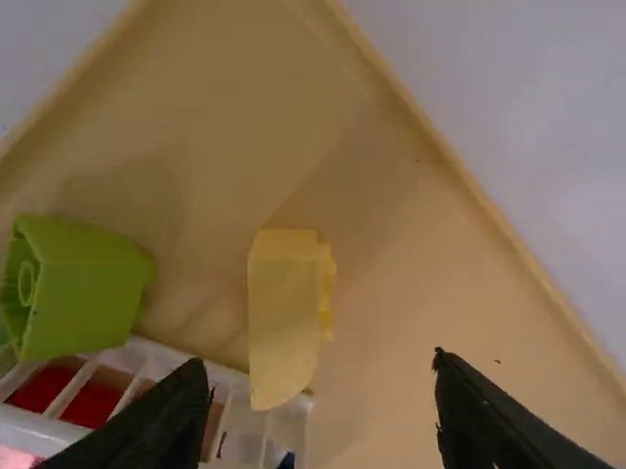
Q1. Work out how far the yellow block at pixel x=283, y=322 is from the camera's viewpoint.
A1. 4.4 inches

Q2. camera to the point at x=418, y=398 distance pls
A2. 6.1 inches

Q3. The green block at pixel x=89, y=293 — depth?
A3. 4.3 inches

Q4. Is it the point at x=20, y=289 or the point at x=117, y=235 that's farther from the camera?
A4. the point at x=117, y=235

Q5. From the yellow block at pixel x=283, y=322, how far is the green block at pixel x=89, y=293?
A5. 2.2 inches

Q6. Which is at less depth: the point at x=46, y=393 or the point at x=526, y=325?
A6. the point at x=46, y=393

